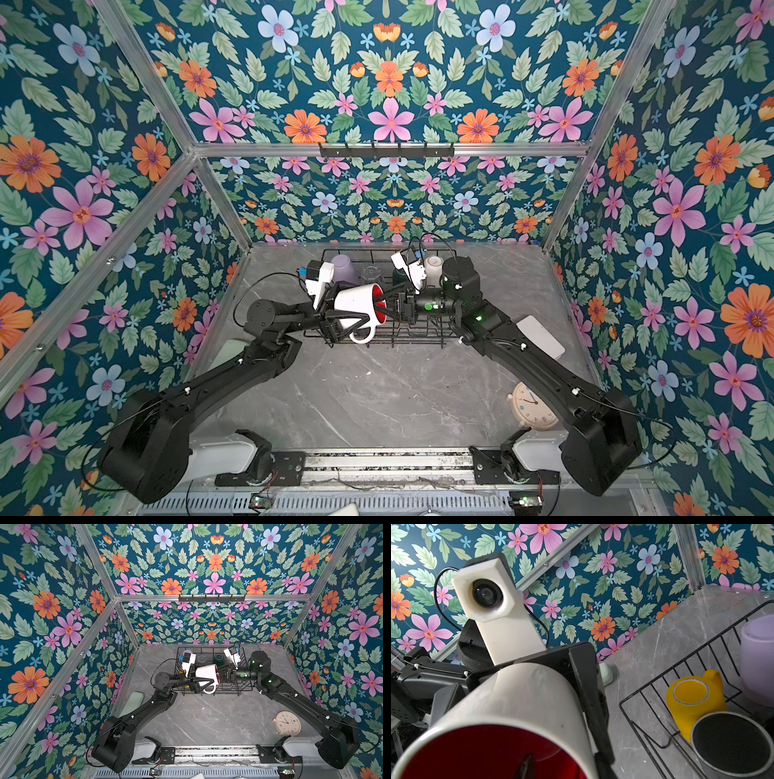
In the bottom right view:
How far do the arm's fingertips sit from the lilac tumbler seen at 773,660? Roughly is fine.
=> ~346 mm.
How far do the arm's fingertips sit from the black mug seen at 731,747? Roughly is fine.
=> ~251 mm.
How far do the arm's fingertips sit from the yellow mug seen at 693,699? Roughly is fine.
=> ~283 mm.
